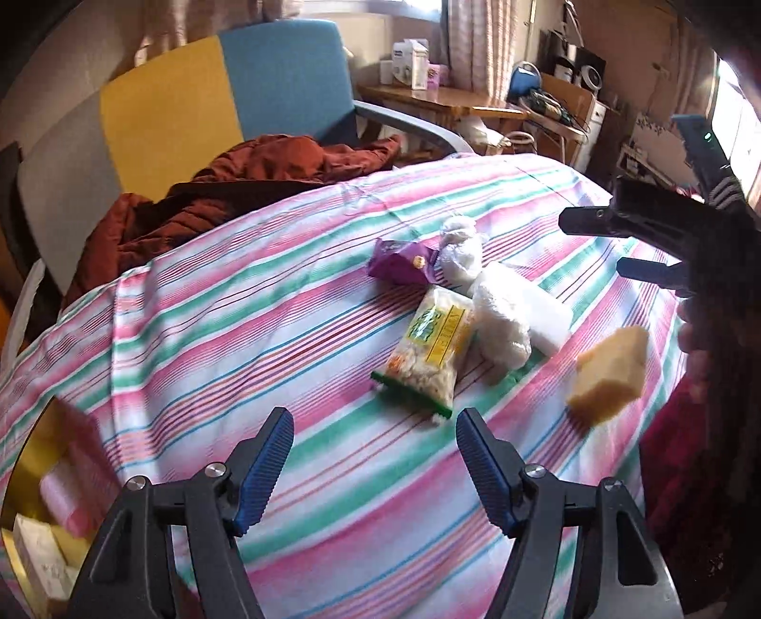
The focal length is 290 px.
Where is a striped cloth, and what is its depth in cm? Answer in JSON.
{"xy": [265, 312], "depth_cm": 24.6}
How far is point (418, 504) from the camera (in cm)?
15.9
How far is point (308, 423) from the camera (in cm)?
19.0
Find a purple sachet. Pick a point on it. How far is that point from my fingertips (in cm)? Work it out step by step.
Where the fingertips would meet: at (373, 408), depth ≈ 13.1 cm
Purple sachet: at (397, 261), depth ≈ 25.0 cm
Forward = object depth - fingertip depth = 25.0 - 13.1 = 11.9 cm
Right of the fingertips ≈ 2.1 cm
Down from the fingertips ≈ -9.7 cm
Total distance = √(forward² + right² + down²) = √(11.9² + 2.1² + (-9.7)²) = 15.5 cm
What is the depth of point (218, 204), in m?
0.386
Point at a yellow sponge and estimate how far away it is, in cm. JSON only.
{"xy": [611, 370], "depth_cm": 15.2}
